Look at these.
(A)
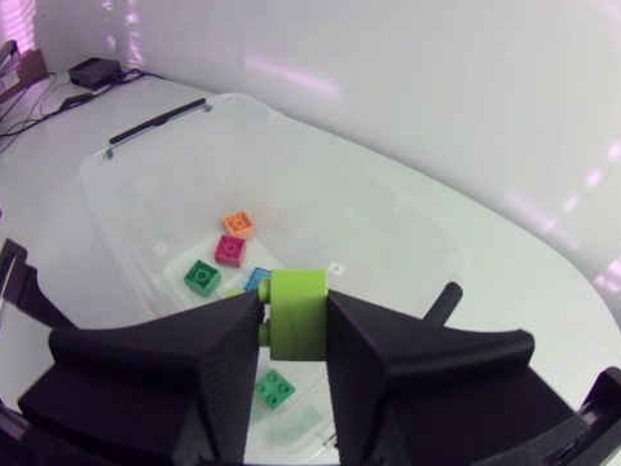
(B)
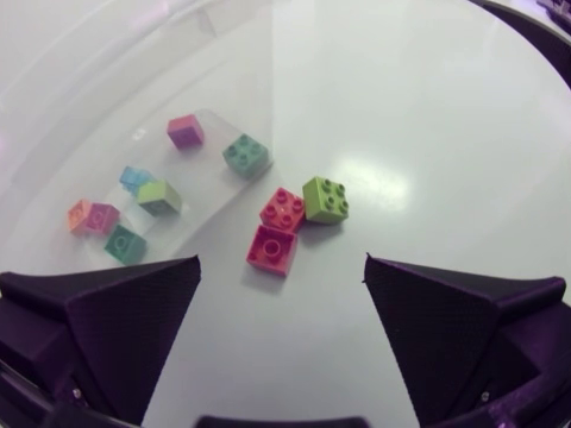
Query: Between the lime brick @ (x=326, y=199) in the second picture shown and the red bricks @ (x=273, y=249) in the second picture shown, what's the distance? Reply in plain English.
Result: I get 5.8 centimeters.
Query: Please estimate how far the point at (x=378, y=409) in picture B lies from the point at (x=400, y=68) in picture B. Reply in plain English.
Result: The distance is about 40.2 centimeters.
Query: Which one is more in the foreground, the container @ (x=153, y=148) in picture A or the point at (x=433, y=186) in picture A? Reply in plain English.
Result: It looks like the container @ (x=153, y=148) in picture A is nearer.
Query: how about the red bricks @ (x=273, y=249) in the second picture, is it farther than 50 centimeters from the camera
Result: No.
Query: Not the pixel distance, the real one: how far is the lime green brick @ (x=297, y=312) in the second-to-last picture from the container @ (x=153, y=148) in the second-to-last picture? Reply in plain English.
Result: About 23.8 centimeters.
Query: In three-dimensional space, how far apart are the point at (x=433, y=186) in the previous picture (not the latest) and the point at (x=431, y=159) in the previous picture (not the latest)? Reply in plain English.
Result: roughly 4.8 centimeters
